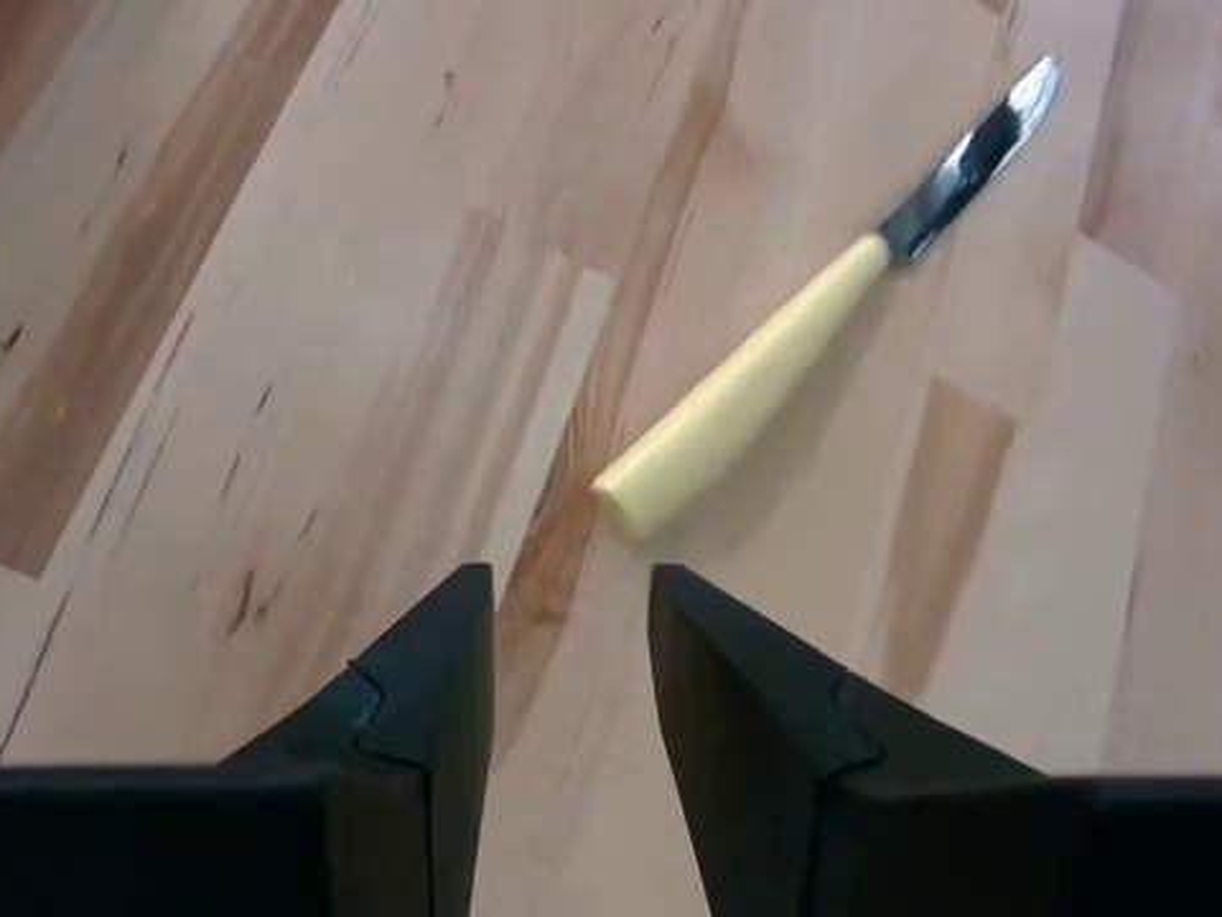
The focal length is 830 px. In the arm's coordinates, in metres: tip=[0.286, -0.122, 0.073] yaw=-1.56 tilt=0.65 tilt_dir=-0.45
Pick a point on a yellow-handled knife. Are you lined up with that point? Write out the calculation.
Yellow-handled knife: at (668, 469)
Where the gripper would land if lowered straight down: (446, 630)
Error right in the image ≈ 0.049 m
Error up in the image ≈ 0.035 m
Image right, in the arm's axes = (cos(yaw), sin(yaw)) = (cos(-1.56), sin(-1.56)) = (0.011, -1.000)
Image up, in the arm's axes = (-sin(yaw), cos(yaw)) = (1.000, 0.011)
Move = error right × image right + error up × image up = 0.049 × (0.011, -1.000) + 0.035 × (1.000, 0.011) = (0.036, -0.049) m
Target = tip + move = (0.286, -0.122) + (0.036, -0.049) = (0.322, -0.171) m
Distance to move = √(0.036² + (-0.049)²) = 0.061 m
Lined up (within 0.02 m)? 0.061 ≥ 0.02, so no
